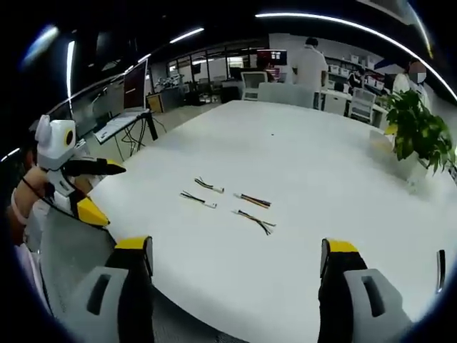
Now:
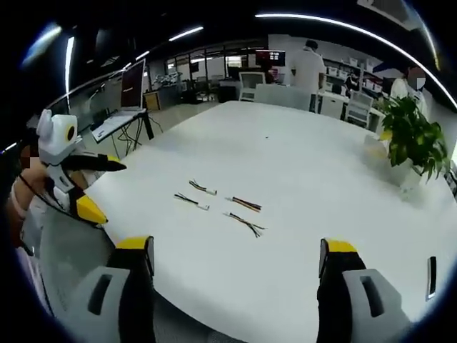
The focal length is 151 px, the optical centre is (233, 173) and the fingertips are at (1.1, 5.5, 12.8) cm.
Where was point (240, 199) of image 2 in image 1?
[249, 196]
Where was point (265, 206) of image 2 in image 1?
[274, 203]
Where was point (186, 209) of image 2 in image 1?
[192, 208]
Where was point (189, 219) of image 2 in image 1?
[195, 217]
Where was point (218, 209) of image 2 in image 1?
[226, 207]
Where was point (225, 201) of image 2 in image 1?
[233, 198]
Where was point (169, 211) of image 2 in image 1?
[174, 210]
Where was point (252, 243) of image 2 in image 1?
[260, 240]
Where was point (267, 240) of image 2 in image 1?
[276, 237]
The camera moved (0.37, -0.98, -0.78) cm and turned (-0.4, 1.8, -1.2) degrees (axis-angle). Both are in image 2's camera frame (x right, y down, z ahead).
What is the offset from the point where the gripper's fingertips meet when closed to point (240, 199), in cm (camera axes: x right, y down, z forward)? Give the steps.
In image 1: (249, 196)
Lens distortion: small
With the camera's turn undone = (249, 196) rotated by (0.4, -1.8, 1.2) degrees = (244, 195)
Disparity in x = 244 − 240 = 4 px, too small to triangulate
Depth ≈ 34.3 cm
Right of the camera = (x − centre x) × depth / focal length = (240 − 233) × 34.3 / 151 = 1.6 cm
Down from the camera = (y − centre y) × depth / focal length = (199 − 173) × 34.3 / 151 = 5.9 cm
From the fingertips = (right, down, depth) − fingertips = (1.6, 5.9, 34.3) − (1.1, 5.5, 12.8) = (0.5, 0.4, 21.5) cm
Is that point where the fingertips would close? no
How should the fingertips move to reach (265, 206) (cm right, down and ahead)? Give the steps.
In image 1: (274, 203)
Lens distortion: small
With the camera's turn undone = (274, 203) rotated by (0.4, -1.8, 1.2) degrees = (268, 202)
Disparity in y = 202 − 206 = -4 px, too small to triangulate
Depth ≈ 32.2 cm
Right of the camera ≈ 7.1 cm
Down from the camera ≈ 7.3 cm
From the fingertips = (right, down, depth) − fingertips = (7.1, 7.3, 32.2) − (1.1, 5.5, 12.8) = (6.0, 1.8, 19.4) cm
Is that point where the fingertips would close? no
